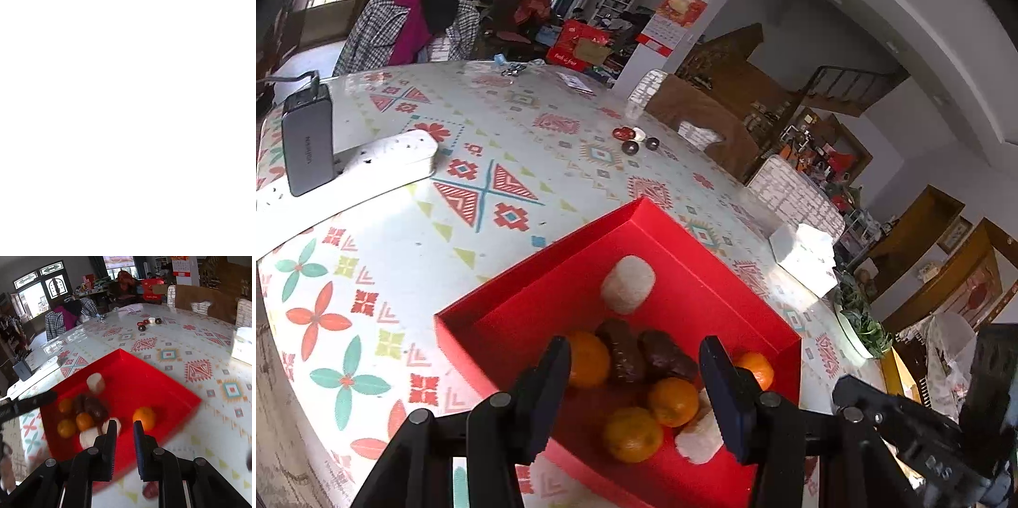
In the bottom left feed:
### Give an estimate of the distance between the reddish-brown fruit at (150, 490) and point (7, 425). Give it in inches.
approx. 15.4 in

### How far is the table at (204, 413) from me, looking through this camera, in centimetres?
approx. 20.6 cm

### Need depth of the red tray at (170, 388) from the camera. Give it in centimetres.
approx. 24.4 cm

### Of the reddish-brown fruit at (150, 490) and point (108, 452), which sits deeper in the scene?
the reddish-brown fruit at (150, 490)

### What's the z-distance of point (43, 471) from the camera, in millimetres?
approx. 52 mm

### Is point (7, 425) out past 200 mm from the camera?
yep

